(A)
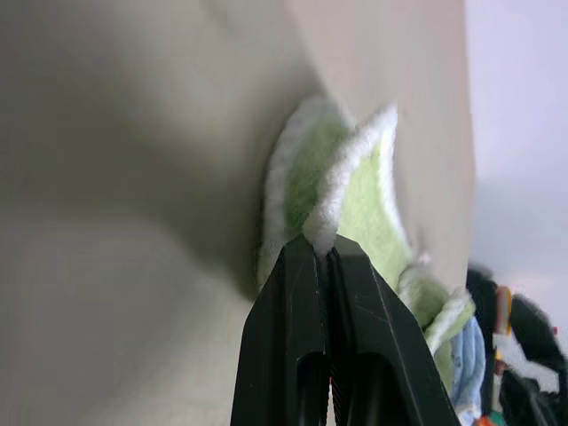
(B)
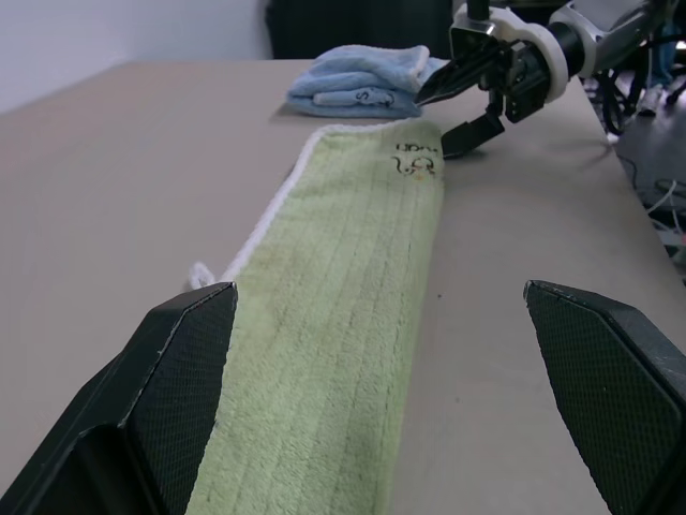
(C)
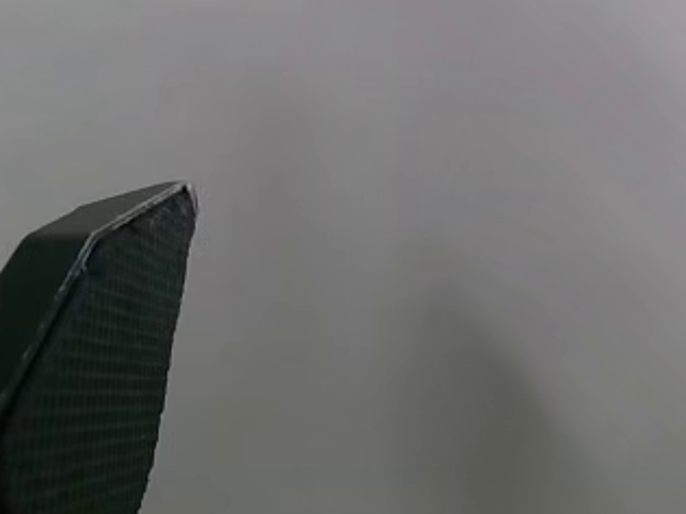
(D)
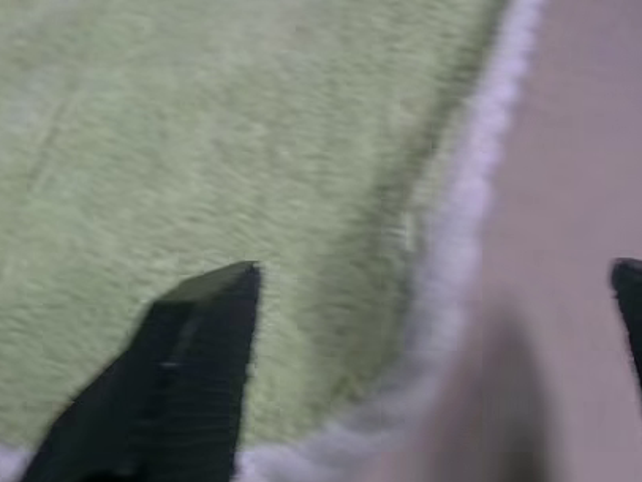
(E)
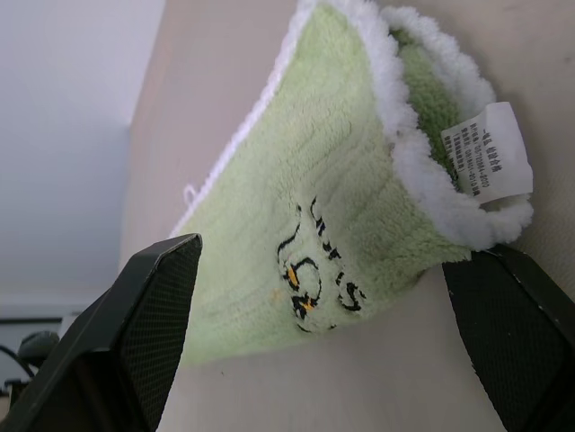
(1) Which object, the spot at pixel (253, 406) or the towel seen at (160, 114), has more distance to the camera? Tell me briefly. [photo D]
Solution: the towel seen at (160, 114)
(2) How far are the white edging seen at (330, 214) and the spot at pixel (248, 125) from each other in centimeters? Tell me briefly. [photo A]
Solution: Roughly 3.9cm in a straight line.
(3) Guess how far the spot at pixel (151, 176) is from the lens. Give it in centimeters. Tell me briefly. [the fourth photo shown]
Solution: Close to 12.9cm.
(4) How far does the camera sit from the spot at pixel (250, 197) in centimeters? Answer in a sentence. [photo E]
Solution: It's 16.8cm away.
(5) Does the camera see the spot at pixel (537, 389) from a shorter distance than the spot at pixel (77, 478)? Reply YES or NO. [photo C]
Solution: NO
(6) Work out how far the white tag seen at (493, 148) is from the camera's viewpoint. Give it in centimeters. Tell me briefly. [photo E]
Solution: Approximately 8.1cm.
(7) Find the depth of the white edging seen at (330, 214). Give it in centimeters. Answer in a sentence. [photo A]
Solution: Its depth is about 8.7cm.
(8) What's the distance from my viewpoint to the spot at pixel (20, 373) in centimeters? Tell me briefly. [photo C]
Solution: Maybe 6.5cm.
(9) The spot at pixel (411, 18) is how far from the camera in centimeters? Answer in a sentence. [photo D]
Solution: It's about 14.0cm away.
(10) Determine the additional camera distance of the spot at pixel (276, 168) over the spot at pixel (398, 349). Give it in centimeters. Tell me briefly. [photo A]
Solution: by 4.8cm
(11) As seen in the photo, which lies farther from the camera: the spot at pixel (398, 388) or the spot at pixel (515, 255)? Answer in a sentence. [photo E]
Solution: The spot at pixel (398, 388) is the more distant one.
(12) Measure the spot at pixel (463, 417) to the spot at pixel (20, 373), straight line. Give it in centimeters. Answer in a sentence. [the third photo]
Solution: They're about 8.3cm apart.
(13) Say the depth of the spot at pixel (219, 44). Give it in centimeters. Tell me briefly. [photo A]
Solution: Looks like 9.2cm.
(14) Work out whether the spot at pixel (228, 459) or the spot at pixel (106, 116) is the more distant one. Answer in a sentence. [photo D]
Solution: The spot at pixel (106, 116) sits farther back.
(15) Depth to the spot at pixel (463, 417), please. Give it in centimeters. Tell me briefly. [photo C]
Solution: 13.5cm, roughly.
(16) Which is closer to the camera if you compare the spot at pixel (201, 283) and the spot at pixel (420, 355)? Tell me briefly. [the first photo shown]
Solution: The spot at pixel (420, 355), it seems.
